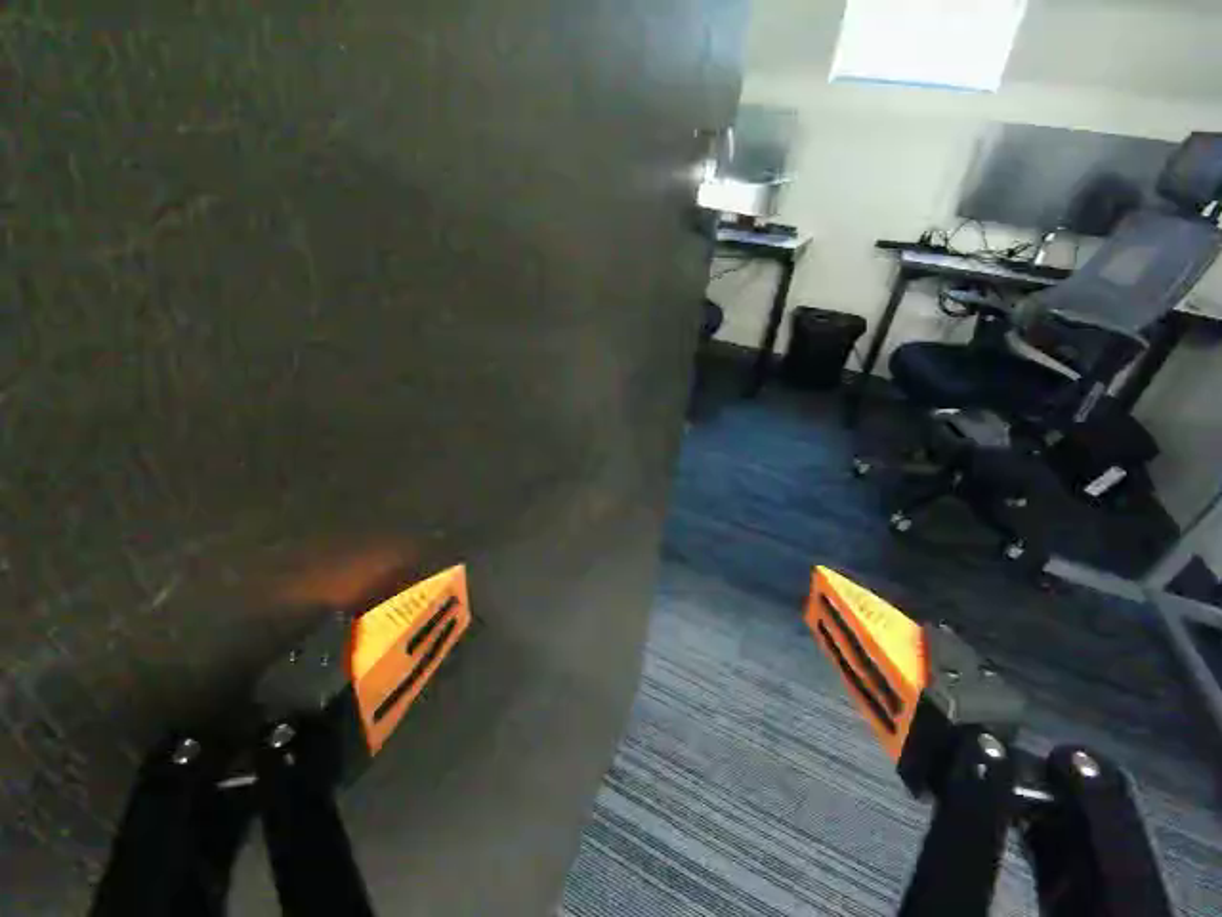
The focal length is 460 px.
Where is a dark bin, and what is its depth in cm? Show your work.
Position in the image: (823, 344)
Edge pixels: (816, 390), (831, 309)
Size in the image = sqrt((831 - 816)**2 + (390 - 309)**2) = 82 px
Real size ~ 45.0 cm
Depth = focal length * real size / size in the image = 460 * 45.0 / 82 = 252.4 cm
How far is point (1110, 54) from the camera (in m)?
1.694
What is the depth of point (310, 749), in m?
0.103
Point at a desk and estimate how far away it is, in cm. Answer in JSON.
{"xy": [965, 264], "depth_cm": 198.8}
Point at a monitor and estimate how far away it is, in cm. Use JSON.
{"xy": [1030, 184], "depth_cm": 192.6}
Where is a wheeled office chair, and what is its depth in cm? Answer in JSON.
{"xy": [1051, 344], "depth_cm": 143.7}
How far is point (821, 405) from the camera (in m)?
2.513
